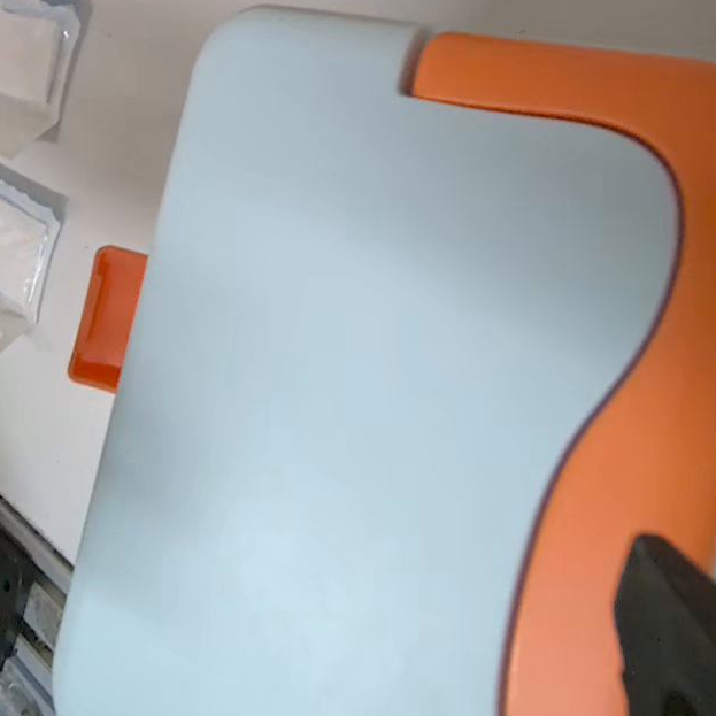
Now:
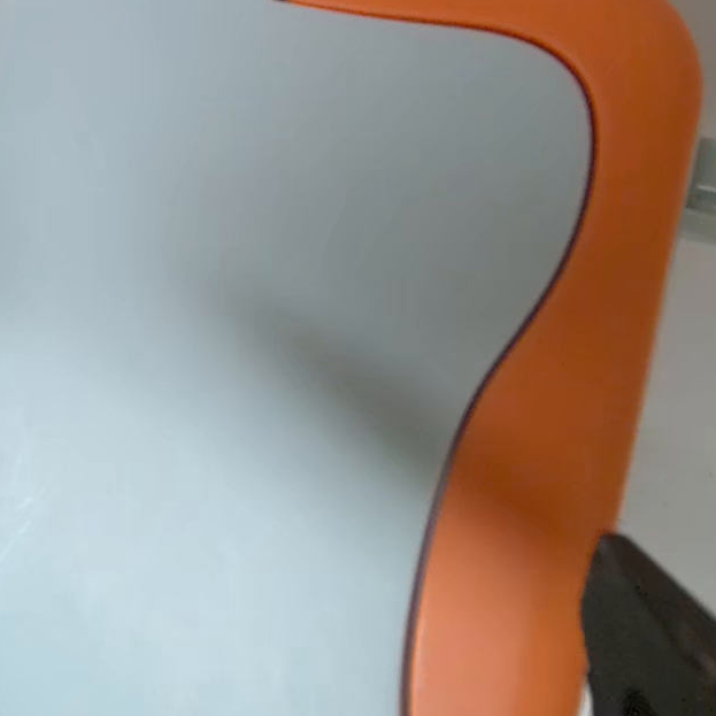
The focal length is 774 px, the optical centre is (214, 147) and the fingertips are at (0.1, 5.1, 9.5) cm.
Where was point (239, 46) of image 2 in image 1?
[377, 139]
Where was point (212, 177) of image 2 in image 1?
[373, 259]
